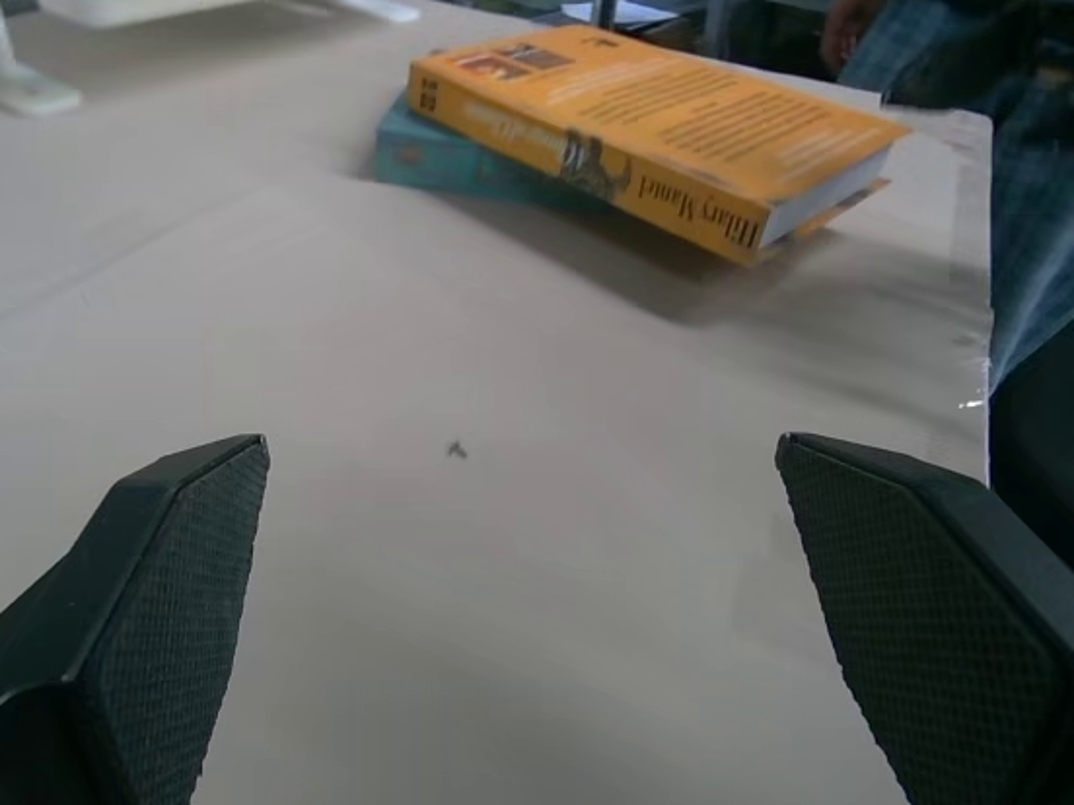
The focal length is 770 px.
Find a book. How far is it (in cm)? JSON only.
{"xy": [738, 162], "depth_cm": 36.1}
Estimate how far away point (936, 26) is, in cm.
88.4
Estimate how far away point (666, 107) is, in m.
0.41
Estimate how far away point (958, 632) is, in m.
0.07
